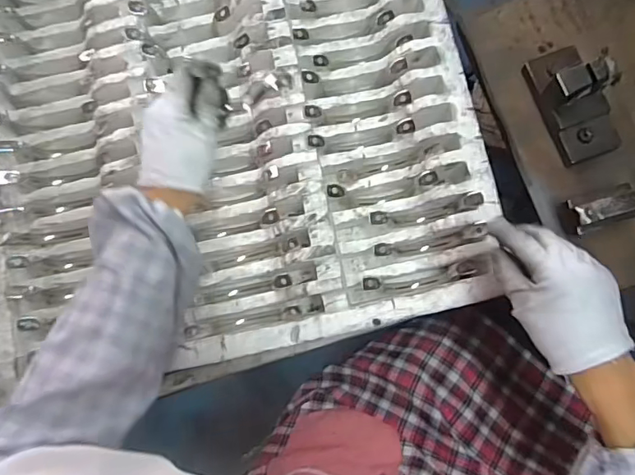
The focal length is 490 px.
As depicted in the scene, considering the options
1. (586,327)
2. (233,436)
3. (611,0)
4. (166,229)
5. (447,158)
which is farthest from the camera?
(233,436)

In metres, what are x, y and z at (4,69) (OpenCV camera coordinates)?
(-0.366, -0.199, 0.589)

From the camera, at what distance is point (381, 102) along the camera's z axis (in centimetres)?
56.5

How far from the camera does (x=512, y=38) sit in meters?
0.575

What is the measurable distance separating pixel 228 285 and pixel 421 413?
0.847 ft

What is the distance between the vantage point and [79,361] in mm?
391

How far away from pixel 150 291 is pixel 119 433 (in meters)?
0.111

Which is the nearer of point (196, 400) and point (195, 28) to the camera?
point (195, 28)

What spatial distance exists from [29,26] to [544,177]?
65.5 cm

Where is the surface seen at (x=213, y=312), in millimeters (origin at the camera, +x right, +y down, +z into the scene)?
(-110, 80, 535)

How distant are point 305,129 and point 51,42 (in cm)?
35.5

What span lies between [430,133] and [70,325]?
0.389 m

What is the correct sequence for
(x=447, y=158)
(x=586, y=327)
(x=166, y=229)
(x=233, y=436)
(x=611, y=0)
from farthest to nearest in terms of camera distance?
1. (x=233, y=436)
2. (x=611, y=0)
3. (x=447, y=158)
4. (x=166, y=229)
5. (x=586, y=327)

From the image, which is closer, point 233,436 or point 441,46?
point 441,46

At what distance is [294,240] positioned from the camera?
20.55 inches

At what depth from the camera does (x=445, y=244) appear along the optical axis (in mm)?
531

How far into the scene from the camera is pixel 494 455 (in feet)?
1.777

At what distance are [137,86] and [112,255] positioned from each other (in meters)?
0.236

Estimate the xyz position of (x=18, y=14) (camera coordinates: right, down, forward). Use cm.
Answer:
(-37.0, -27.9, 62.1)

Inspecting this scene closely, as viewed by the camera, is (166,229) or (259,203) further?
(259,203)

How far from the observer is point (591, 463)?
0.367 m

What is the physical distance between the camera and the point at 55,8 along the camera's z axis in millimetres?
629

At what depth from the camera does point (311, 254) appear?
1.668ft
